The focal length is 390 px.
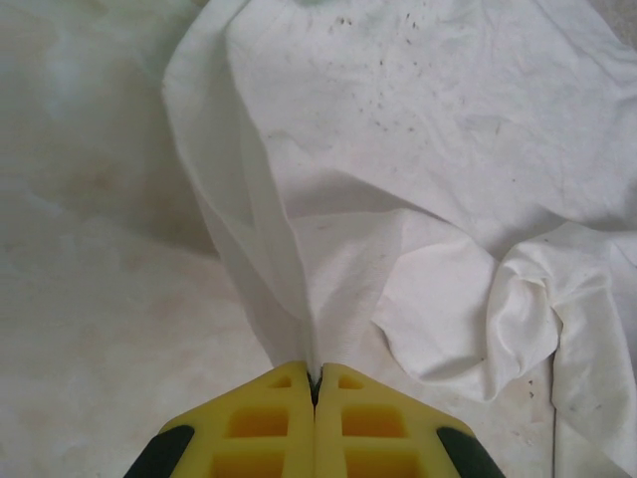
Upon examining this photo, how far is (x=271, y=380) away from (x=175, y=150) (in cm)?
13.7

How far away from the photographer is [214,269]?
0.185m

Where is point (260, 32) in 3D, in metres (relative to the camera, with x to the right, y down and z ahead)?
(-0.027, -0.109, 0.203)

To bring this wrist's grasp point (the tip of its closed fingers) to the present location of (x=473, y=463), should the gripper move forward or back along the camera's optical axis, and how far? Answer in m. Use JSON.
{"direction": "back", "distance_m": 0.039}

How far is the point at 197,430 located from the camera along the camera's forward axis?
0.063 metres

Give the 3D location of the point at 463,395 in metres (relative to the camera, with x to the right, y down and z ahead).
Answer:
(0.094, 0.095, 0.241)

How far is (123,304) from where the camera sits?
6.50 inches

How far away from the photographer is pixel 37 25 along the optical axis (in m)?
0.164

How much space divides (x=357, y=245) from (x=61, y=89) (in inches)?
5.93

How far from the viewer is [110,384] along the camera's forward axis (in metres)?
0.159

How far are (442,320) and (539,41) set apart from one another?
11.03 inches

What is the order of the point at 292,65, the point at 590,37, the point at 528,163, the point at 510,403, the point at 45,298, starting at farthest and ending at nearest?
the point at 590,37
the point at 528,163
the point at 510,403
the point at 292,65
the point at 45,298

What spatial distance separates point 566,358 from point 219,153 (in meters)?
0.273

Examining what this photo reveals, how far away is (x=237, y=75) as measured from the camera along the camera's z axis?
7.66 inches

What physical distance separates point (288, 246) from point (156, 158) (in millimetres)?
73

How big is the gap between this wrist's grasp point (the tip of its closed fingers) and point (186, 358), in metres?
0.100

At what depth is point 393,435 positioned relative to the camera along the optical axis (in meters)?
0.071

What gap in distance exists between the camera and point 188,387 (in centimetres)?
17.3

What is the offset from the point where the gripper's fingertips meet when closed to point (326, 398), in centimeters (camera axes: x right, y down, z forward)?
(0.2, -0.5, -2.0)

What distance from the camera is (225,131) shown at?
18.7 cm

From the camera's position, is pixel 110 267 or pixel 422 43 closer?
pixel 110 267

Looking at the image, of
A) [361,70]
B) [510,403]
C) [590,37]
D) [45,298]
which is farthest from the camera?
[590,37]

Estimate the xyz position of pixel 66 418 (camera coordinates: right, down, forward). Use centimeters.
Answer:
(-9.5, 6.8, 15.0)

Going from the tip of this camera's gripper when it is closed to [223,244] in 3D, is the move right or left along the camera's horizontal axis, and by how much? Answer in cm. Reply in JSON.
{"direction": "left", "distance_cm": 4.1}

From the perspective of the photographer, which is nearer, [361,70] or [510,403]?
[361,70]

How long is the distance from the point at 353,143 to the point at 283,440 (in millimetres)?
197

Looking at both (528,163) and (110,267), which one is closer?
(110,267)
